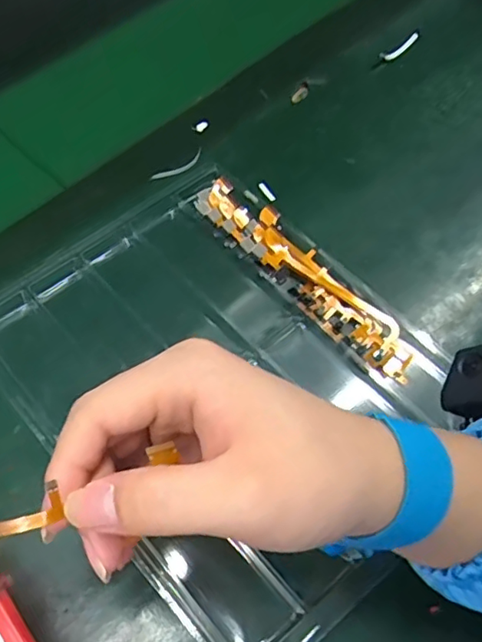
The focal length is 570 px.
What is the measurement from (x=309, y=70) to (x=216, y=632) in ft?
1.471

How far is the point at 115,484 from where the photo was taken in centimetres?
17.1

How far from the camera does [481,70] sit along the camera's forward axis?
569 millimetres

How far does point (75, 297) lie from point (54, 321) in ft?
0.071

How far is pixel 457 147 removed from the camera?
495 mm

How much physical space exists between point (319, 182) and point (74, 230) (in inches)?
7.34

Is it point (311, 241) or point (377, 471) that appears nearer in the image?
point (377, 471)

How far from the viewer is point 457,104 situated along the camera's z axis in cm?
52.4

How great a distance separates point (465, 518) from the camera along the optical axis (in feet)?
0.754

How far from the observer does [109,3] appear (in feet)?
3.157

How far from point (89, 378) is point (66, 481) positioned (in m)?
0.168

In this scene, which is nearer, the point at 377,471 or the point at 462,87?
the point at 377,471

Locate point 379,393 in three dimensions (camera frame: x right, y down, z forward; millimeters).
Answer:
(80, 45, 354)

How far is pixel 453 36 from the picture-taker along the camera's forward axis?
0.580m

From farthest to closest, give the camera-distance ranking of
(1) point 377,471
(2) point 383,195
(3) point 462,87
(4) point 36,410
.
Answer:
1. (3) point 462,87
2. (2) point 383,195
3. (4) point 36,410
4. (1) point 377,471

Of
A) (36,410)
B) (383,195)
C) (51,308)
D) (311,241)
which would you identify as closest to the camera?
(36,410)

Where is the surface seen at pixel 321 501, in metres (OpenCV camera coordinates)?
(0.025, 0.057, 0.179)

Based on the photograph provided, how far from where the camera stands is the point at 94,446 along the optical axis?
180 mm

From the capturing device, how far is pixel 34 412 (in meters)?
0.321

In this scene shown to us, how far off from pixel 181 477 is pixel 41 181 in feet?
1.152

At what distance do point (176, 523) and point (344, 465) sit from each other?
2.40 inches

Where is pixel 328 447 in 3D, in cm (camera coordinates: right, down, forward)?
(2.8, 4.2, 18.9)
